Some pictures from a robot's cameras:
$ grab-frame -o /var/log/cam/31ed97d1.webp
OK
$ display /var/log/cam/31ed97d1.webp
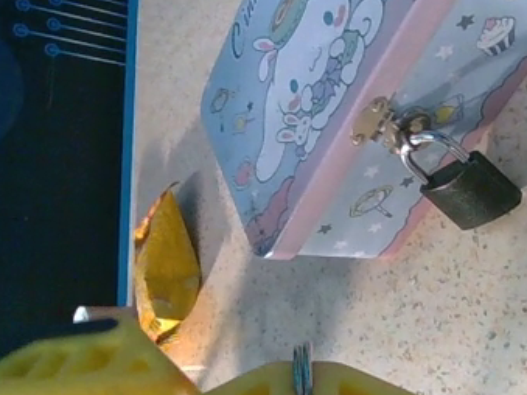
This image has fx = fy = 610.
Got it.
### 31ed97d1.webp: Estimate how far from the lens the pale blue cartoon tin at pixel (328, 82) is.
24.7 cm

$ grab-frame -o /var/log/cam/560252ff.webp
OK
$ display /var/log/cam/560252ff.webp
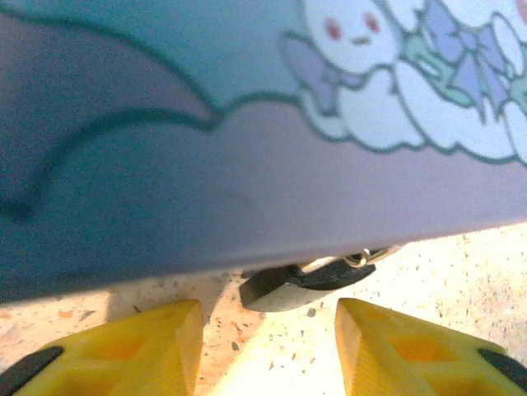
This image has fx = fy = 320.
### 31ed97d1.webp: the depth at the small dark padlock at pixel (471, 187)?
24.2 cm

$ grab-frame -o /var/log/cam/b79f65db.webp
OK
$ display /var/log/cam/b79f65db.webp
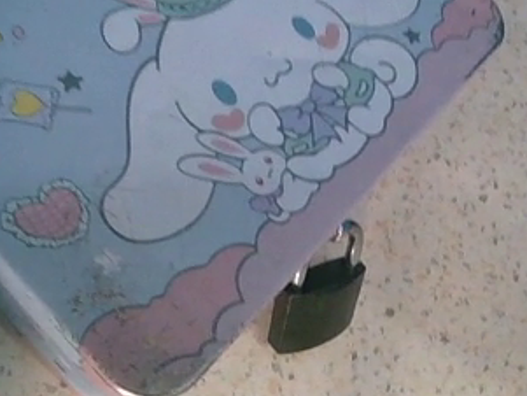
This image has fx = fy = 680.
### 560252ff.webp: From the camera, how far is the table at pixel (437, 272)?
15.3 cm

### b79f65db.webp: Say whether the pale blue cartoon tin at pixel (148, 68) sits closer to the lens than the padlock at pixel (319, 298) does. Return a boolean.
true

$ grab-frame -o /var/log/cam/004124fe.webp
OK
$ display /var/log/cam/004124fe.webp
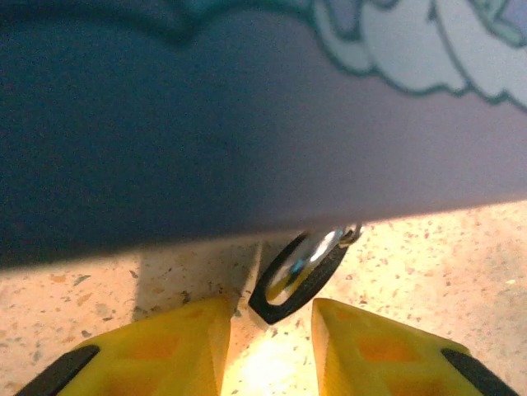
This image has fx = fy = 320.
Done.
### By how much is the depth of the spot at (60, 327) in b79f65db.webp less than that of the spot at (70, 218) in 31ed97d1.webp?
62.6 cm

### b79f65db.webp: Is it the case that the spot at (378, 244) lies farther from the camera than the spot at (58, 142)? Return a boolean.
true

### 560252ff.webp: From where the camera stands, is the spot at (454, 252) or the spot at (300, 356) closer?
the spot at (300, 356)

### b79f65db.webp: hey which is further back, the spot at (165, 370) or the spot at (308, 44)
the spot at (308, 44)

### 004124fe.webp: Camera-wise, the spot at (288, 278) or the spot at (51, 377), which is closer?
the spot at (51, 377)

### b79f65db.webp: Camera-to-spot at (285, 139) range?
18.2 cm

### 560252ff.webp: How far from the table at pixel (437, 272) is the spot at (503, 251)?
6.7 cm

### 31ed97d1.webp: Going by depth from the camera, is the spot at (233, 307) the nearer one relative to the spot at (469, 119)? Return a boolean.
false

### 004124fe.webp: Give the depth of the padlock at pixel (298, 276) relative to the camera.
8.4 cm

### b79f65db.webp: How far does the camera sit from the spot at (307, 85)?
19.0 cm

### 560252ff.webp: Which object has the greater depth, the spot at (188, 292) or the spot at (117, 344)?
the spot at (188, 292)

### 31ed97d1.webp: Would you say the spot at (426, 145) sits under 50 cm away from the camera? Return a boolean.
true

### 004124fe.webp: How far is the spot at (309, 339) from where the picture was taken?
10.9 cm

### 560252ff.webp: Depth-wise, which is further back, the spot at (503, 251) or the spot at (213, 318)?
the spot at (503, 251)

